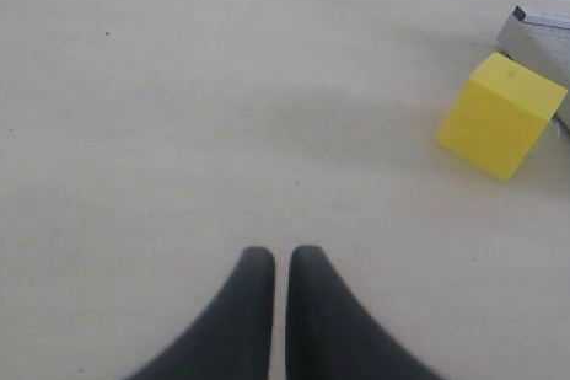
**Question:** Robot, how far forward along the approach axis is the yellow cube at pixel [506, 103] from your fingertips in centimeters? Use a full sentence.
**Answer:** To be level with the yellow cube at pixel [506, 103], the gripper must still advance 29.4 centimeters.

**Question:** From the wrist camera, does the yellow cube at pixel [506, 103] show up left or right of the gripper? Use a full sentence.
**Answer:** In this image, the yellow cube at pixel [506, 103] sits on the gripper's right.

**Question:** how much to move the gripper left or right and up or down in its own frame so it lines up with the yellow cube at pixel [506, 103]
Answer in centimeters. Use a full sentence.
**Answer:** Aligning the claw with the yellow cube at pixel [506, 103] in the gripper's own frame takes 14.4 centimeters right and 4.2 centimeters down.

